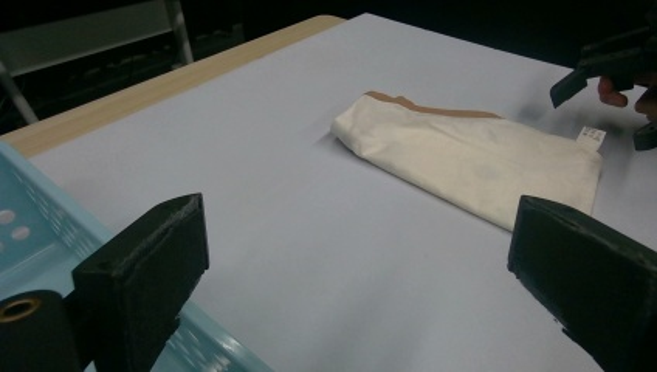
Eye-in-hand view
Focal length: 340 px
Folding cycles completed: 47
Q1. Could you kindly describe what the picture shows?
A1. The picture shows a folded cream-coloured fabric item with a brown edge lying on a white surface, with part of a perforated light blue basket at the lower left and dark gripper jaws in view.

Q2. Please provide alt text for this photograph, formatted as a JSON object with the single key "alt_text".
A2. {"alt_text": "A folded cream cloth with a brown edge on a white tabletop, with a light blue basket at the lower left and dark gripper jaws in the foreground."}

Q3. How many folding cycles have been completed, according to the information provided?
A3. 47 folding cycles

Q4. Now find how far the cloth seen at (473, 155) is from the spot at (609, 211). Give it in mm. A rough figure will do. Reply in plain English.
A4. 123 millimeters

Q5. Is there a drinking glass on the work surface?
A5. No, there is no drinking glass on the work surface.

